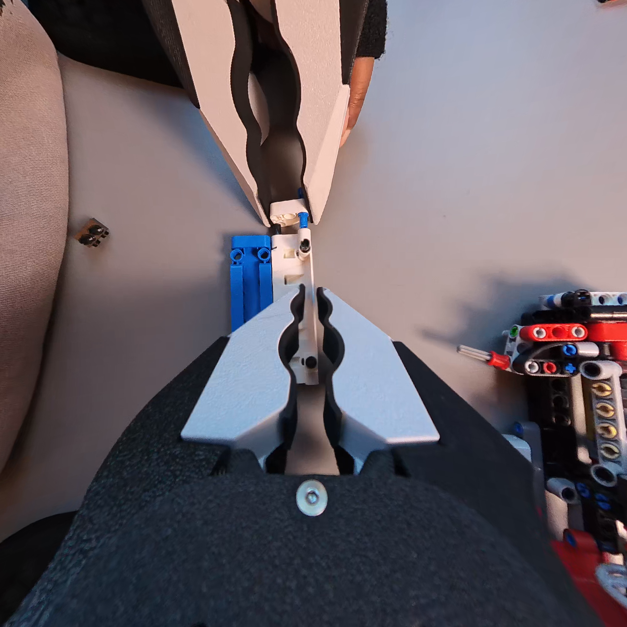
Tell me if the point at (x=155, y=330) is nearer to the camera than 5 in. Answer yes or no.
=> no
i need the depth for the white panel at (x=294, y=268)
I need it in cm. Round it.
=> 16
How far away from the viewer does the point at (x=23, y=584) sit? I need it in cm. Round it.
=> 14
